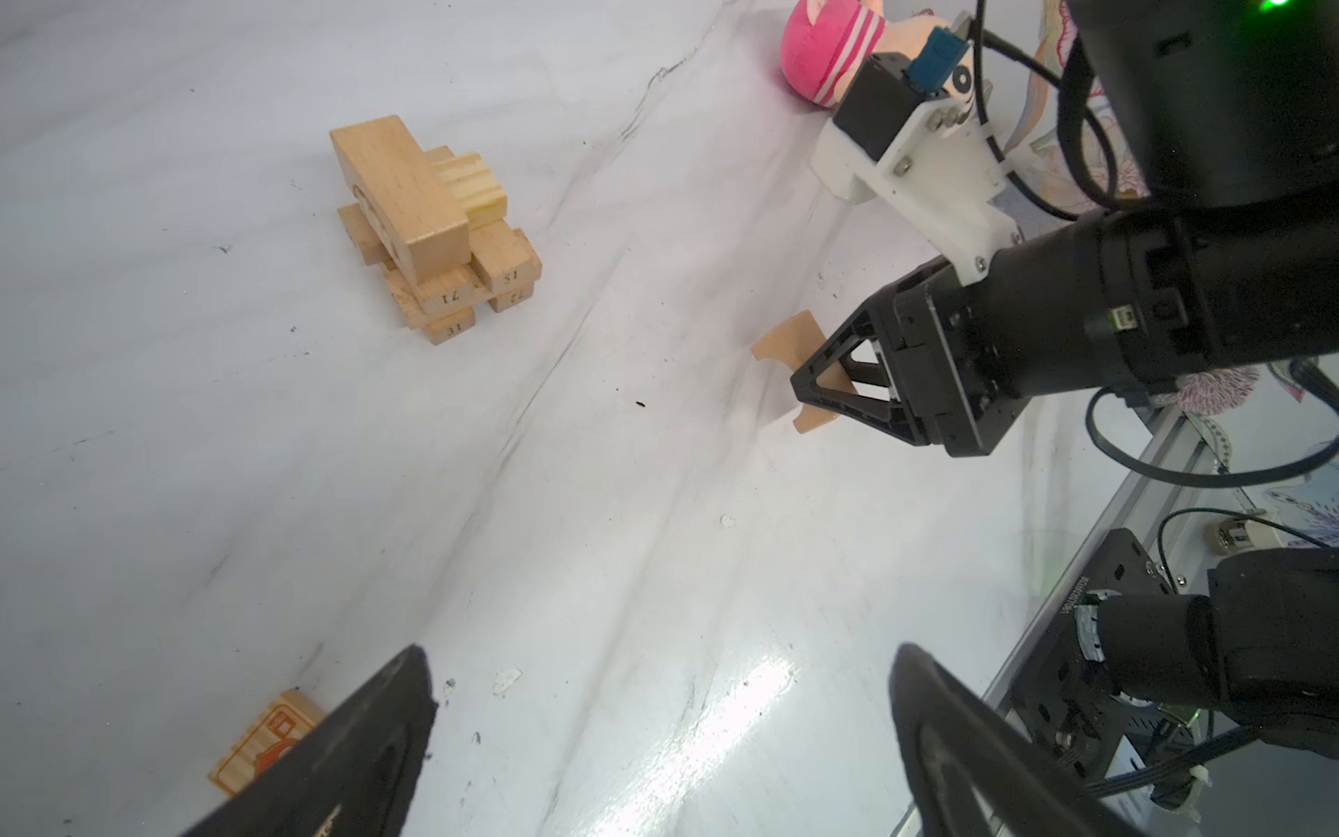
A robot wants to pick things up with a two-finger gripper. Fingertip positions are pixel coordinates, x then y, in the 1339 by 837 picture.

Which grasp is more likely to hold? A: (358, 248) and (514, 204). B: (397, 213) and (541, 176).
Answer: A

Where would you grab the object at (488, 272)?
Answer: [[358, 250], [515, 205]]

